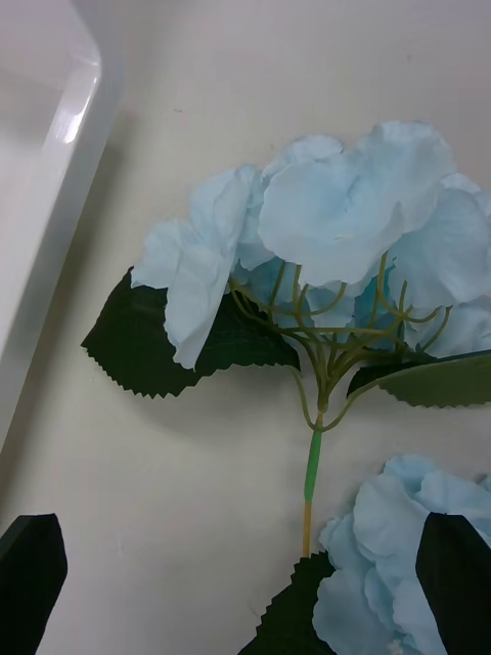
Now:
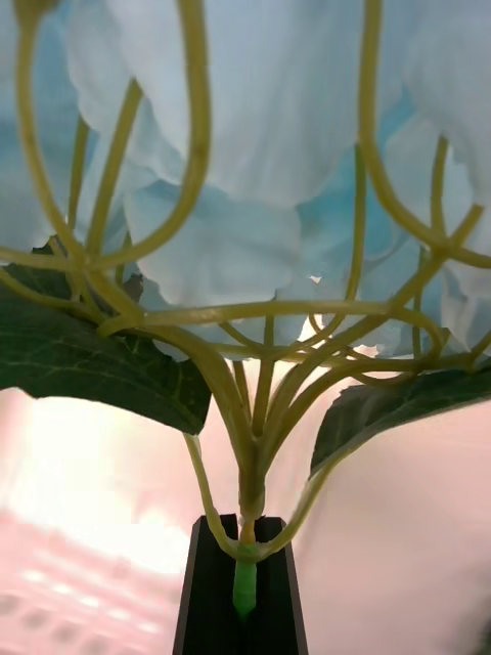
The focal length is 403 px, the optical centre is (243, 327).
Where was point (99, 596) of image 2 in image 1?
out of view
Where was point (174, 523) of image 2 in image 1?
out of view
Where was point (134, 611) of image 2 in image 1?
out of view
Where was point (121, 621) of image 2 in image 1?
out of view
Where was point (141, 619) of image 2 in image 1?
out of view
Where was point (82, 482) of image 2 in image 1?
out of view
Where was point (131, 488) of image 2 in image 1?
out of view
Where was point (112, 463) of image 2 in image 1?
out of view
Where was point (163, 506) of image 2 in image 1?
out of view
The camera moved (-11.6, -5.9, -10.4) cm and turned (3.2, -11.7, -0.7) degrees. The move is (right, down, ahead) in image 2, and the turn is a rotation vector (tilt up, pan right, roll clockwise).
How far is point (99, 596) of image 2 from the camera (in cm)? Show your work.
In image 1: out of view, so can't triangulate
Depth ≈ 30.9 cm
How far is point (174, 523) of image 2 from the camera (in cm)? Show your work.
In image 1: out of view, so can't triangulate
Depth ≈ 31.3 cm
